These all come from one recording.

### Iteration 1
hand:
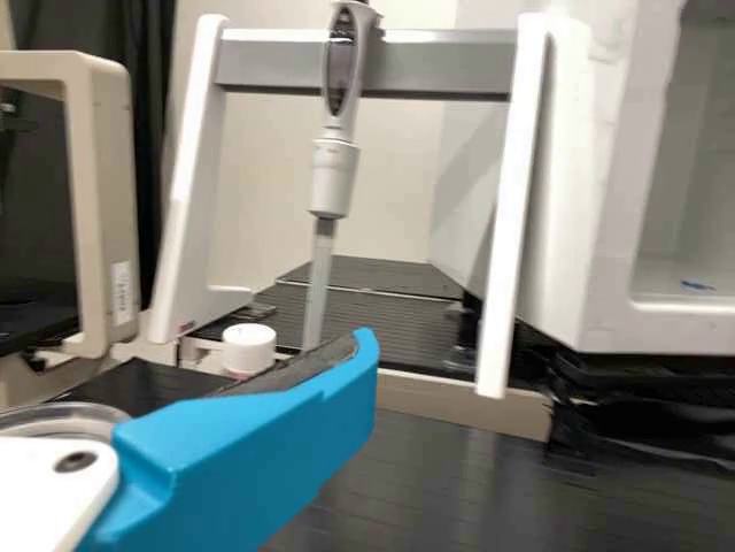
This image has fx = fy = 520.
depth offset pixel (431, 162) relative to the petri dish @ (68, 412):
72.7cm

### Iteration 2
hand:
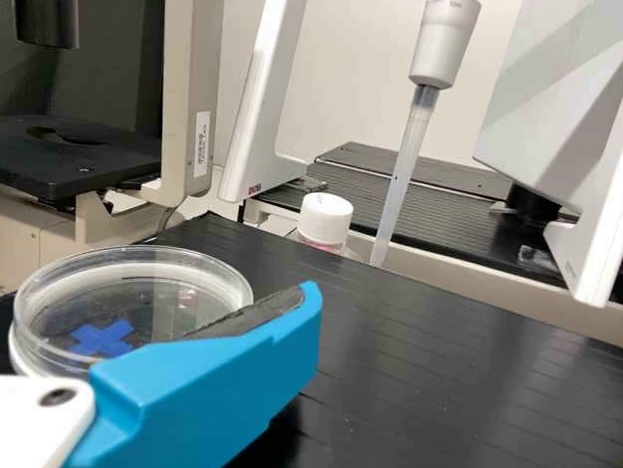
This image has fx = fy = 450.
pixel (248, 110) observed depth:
34.7cm
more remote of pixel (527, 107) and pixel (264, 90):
pixel (527, 107)
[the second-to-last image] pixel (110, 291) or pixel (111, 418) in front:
pixel (111, 418)
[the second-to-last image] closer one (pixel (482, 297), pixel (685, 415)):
pixel (685, 415)

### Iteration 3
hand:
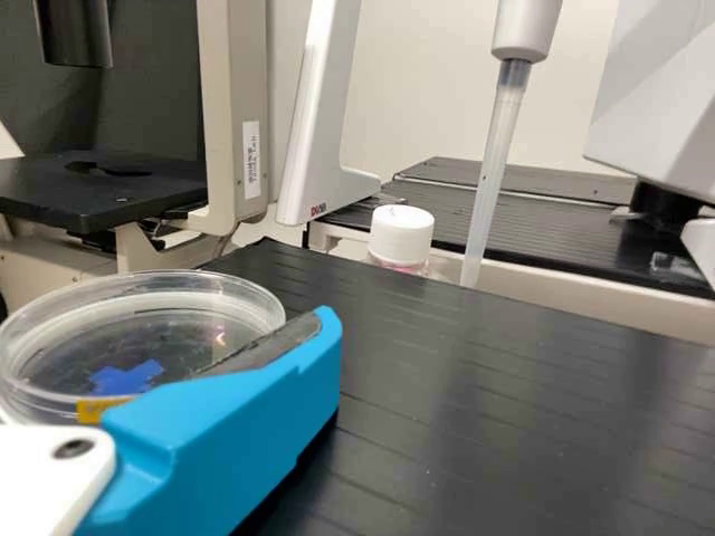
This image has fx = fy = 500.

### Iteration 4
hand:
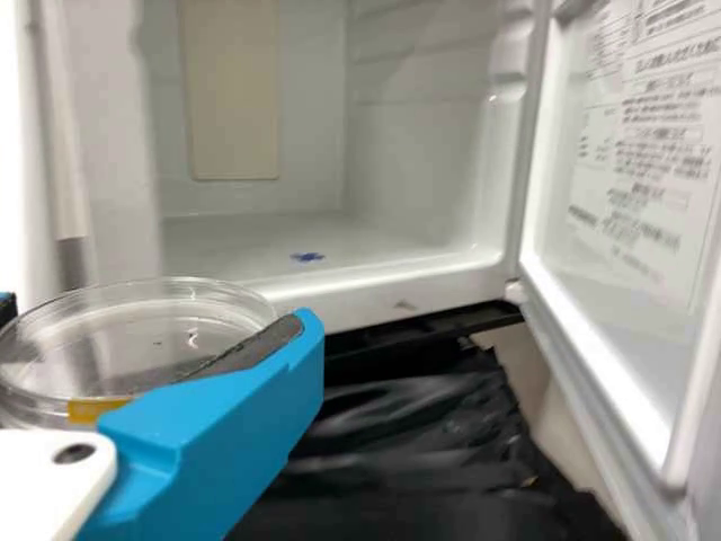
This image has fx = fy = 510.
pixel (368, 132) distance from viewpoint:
48.4cm
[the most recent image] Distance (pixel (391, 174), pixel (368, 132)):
4.9cm
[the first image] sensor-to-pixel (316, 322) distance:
37.9cm
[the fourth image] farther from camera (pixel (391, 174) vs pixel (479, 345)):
pixel (391, 174)
